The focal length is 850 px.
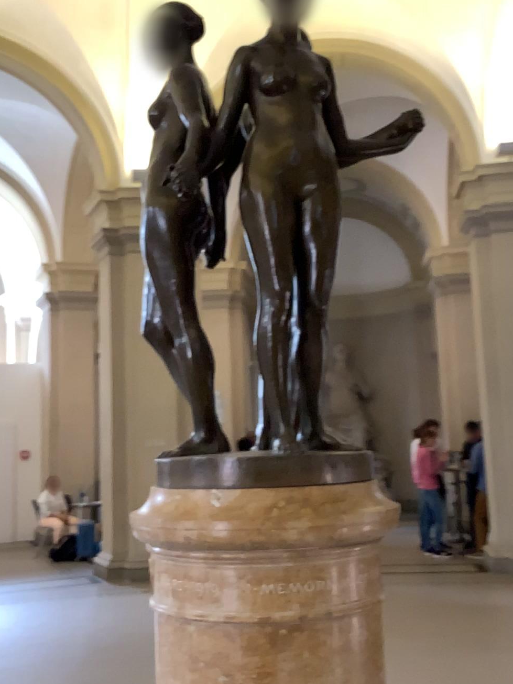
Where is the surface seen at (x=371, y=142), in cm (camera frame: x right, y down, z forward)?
(25, -44, 185)

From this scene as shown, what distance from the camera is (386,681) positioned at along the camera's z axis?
2.56m

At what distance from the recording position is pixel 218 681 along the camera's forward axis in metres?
1.48

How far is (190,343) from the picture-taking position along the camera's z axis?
1.69m

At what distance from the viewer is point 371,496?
5.17ft

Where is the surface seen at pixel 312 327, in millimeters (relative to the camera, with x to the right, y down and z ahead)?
(109, -28, 1645)

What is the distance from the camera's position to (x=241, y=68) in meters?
1.67

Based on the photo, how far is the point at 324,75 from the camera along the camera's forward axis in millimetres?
1695

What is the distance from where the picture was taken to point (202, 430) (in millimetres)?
1680

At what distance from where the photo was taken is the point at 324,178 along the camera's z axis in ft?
5.33

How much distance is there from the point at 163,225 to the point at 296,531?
651mm

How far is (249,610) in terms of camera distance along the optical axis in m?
1.48

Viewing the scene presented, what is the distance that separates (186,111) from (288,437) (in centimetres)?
69

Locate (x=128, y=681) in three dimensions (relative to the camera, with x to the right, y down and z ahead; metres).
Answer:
(-0.42, 1.10, 2.76)
